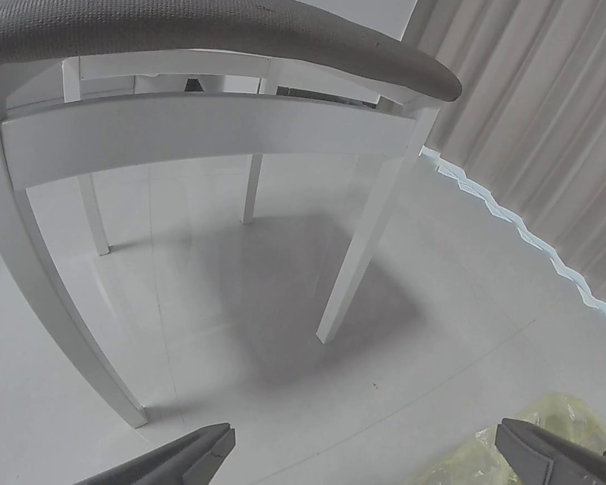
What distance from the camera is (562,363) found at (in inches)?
21.29

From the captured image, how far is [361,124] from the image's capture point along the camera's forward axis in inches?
9.11

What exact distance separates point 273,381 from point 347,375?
128mm

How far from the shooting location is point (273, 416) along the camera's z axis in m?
0.379

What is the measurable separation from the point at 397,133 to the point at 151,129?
8.13 inches

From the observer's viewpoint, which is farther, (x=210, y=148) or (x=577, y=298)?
(x=577, y=298)

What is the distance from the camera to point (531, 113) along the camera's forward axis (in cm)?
109.0

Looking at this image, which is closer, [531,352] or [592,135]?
[531,352]

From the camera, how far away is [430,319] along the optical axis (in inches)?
23.15

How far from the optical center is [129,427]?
0.326 m

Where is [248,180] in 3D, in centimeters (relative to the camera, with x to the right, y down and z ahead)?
(-12.3, -13.9, 65.4)

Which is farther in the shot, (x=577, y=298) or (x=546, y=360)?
(x=577, y=298)

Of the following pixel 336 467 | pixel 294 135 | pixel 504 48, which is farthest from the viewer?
pixel 504 48

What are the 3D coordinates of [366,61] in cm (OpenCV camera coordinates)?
(3.6, -11.7, 16.7)

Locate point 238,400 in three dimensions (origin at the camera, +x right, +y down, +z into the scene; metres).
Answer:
(-0.104, 0.231, 0.391)

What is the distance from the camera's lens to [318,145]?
225mm

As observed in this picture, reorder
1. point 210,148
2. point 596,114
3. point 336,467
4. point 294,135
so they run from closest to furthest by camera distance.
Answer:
point 210,148
point 294,135
point 336,467
point 596,114

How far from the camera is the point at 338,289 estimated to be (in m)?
0.424

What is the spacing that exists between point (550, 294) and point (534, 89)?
100.2 centimetres

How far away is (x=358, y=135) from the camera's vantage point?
23.9cm

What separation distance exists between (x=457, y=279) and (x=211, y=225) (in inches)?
26.37

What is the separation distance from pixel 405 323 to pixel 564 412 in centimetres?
38.7

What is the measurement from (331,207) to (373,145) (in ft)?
2.031
